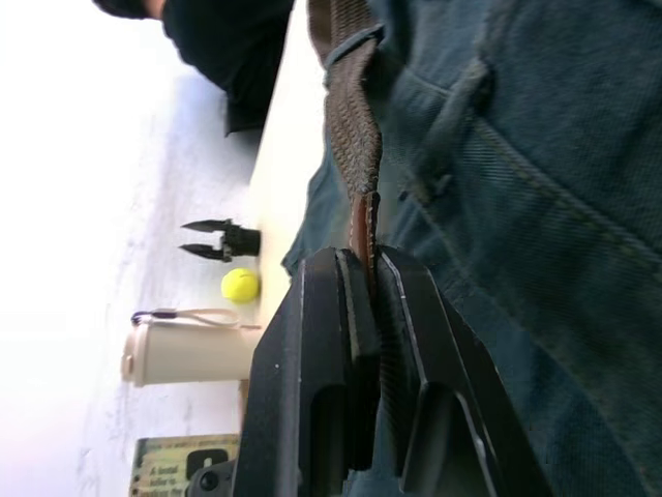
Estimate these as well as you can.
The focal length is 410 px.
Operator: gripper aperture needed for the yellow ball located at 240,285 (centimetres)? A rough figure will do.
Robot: 7 centimetres
